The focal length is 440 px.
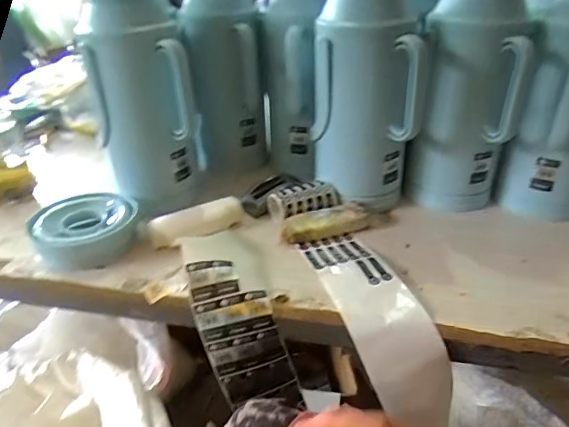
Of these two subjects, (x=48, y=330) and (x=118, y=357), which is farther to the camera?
(x=118, y=357)

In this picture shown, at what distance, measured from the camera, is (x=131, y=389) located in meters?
0.56

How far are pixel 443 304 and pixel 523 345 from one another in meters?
0.10

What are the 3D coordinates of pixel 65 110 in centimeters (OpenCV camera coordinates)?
(-58.8, -27.5, 117.9)

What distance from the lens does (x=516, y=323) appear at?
0.54 m

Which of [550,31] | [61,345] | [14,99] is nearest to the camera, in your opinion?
[550,31]

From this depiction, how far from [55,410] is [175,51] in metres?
0.52

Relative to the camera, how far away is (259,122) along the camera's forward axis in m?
0.86

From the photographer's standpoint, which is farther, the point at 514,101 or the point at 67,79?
the point at 67,79

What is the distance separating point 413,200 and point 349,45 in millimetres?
294

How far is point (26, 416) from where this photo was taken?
56.6 centimetres

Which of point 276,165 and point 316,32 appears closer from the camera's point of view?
point 316,32

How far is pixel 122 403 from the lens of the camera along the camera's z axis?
1.820 ft

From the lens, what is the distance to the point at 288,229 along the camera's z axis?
2.187ft

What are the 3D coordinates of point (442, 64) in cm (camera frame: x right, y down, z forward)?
(24.4, -22.9, 67.5)

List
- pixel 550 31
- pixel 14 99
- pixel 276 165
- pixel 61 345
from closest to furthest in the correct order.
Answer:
1. pixel 550 31
2. pixel 276 165
3. pixel 61 345
4. pixel 14 99

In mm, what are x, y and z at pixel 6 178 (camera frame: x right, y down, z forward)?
(-484, -61, 765)

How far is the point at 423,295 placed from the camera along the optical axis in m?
0.58

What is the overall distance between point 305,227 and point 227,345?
208 millimetres

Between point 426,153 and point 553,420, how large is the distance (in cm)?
48.6

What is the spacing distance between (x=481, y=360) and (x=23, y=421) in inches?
22.85

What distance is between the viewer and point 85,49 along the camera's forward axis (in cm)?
63.6

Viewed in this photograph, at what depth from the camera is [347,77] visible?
0.69 metres
